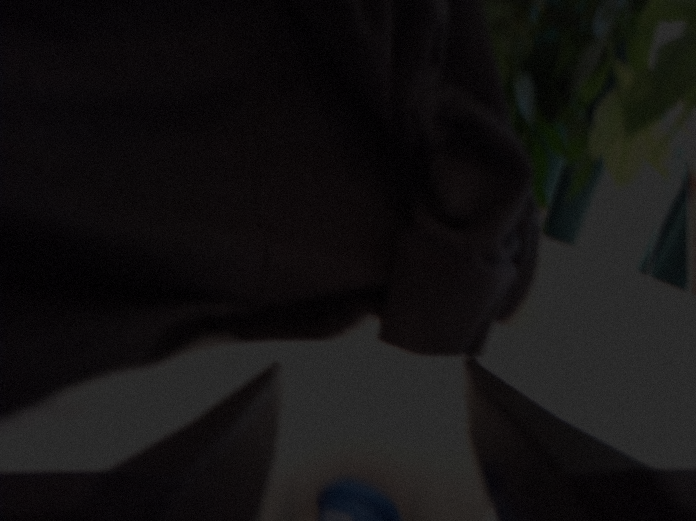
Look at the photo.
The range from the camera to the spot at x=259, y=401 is 10.9 cm.
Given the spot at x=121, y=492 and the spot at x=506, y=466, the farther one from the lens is the spot at x=506, y=466.
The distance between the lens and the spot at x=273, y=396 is 11.8 cm.
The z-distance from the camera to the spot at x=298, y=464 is 25.9 cm.
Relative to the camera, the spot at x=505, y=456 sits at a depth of 10.0 cm.
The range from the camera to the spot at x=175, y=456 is 8.5 cm.
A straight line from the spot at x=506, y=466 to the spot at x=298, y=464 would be 18.2 cm long.
